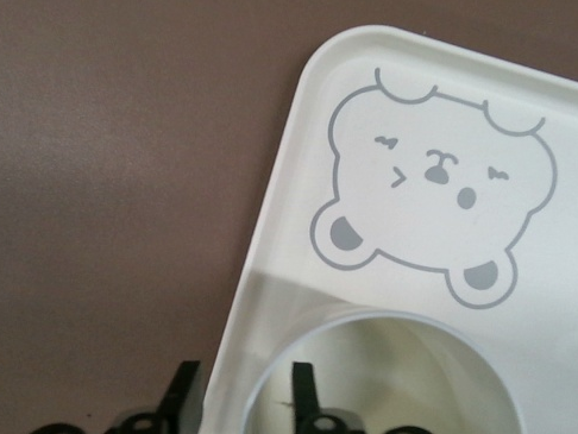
Which is further into the scene, the surface at [372, 314] or the surface at [297, 381]?
surface at [372, 314]

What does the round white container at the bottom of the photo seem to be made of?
Smooth white plastic

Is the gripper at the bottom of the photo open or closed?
The gripper is open, with a gap between its two black fingers.

Distance of the tray at pixel [557, 156] from the lens (millimetres)? Digits only.
207

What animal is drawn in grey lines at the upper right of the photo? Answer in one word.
Bear

Tell me how far into the scene the surface at [258, 241] sits, measured from the camera. Measure in millimetres. Digits only.
197

